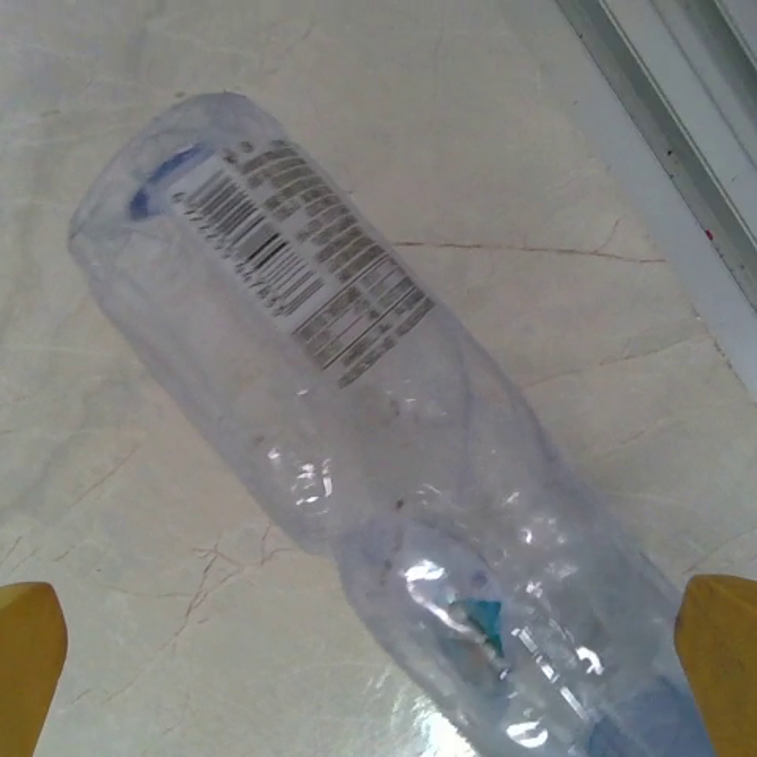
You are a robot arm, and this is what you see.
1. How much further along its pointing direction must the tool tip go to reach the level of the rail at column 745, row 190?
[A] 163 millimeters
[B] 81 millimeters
B
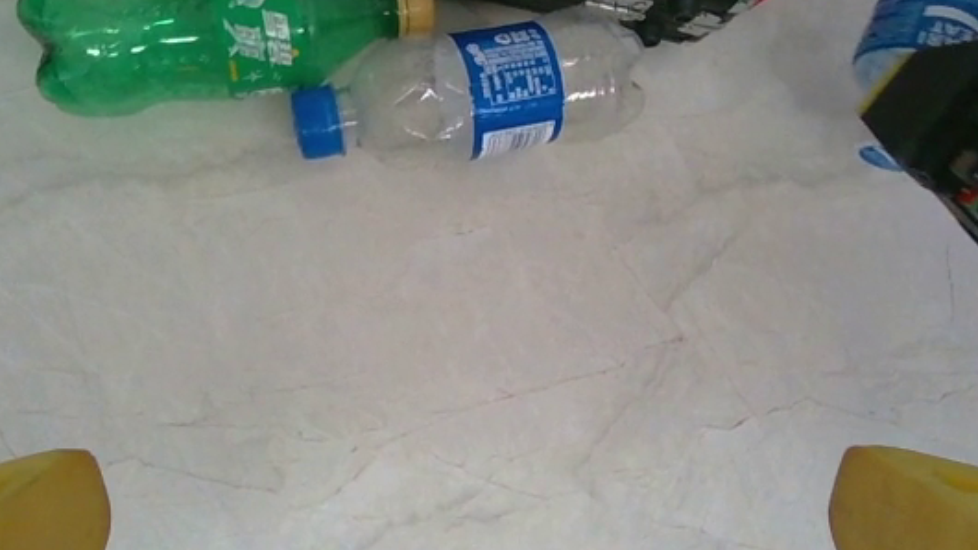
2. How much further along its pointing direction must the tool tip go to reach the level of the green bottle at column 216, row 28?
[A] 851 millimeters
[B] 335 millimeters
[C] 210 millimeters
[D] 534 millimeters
C
